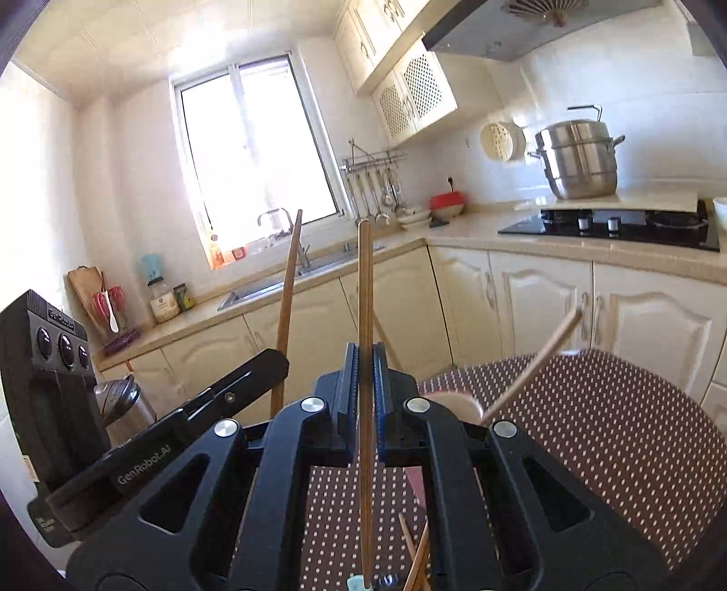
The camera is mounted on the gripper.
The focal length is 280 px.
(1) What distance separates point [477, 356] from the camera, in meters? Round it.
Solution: Depth: 1.2 metres.
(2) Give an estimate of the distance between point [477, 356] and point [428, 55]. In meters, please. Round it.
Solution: I'd say 1.4 metres.
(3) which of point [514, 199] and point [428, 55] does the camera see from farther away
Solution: Point [514, 199] is further.
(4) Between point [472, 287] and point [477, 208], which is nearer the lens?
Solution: Point [472, 287] sits closer.
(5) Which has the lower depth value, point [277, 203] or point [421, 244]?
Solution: Should be point [421, 244].
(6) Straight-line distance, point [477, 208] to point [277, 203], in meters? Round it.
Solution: It's about 1.2 metres.
